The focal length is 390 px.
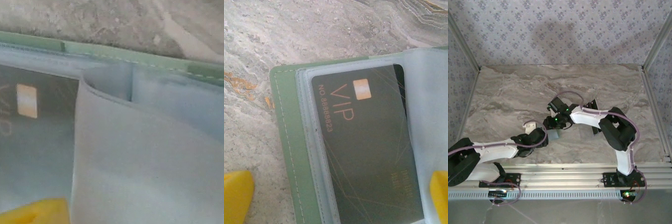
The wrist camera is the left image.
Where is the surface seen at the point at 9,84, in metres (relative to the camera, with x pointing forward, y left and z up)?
(0.136, 0.035, 0.010)

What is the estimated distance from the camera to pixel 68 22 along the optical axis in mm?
129

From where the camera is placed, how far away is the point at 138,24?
0.115 metres

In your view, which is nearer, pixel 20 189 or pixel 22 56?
pixel 22 56

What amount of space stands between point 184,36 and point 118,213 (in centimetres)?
5.7

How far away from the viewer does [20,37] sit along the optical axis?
0.135m

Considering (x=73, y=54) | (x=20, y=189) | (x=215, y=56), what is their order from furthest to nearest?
(x=20, y=189) > (x=73, y=54) > (x=215, y=56)

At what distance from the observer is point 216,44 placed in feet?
0.338

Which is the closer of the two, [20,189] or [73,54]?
[73,54]

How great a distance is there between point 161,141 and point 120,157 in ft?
0.052

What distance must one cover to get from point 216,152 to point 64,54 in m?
0.057

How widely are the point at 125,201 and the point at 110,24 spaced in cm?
5.4

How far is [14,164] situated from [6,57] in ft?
0.131

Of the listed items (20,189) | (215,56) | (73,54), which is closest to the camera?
(215,56)

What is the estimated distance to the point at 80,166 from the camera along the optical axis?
128 mm

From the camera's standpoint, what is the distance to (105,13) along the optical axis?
12.0 centimetres

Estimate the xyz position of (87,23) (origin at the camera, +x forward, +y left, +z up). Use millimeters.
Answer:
(125, 8, 29)

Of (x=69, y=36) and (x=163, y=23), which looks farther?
(x=69, y=36)

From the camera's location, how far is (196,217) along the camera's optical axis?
0.353 ft

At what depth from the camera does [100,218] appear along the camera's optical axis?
5.08 inches

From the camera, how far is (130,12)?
0.115 m

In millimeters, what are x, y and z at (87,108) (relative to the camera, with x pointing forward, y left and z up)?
(120, 7, 1)
